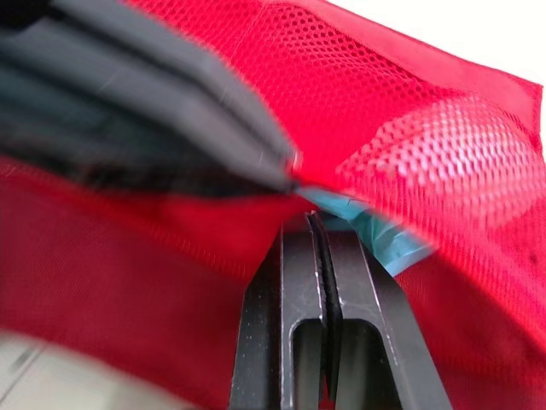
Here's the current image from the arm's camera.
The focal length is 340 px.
What is the distance between the camera and point [239, 107]? Reply in plain English.
Answer: Around 6.5 cm.
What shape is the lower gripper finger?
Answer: It is a wedge that narrows toward its tip.
Range to point [423, 74]? Reply in plain English.
Answer: It's roughly 13.9 cm from the lens.
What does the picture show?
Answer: Dark gripper fingers are close to a red mesh fabric item, with a shiny light-blue piece of something tucked in it.
Guess how far point [410, 174] is from the lens. Reply in plain English.
Answer: 8.3 cm.
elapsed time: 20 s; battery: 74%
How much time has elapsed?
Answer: 20 s
Is point [294, 84] or the teal packet located at [380, 237] the nearer one? Reply in plain English.
Answer: The teal packet located at [380, 237] is closest.
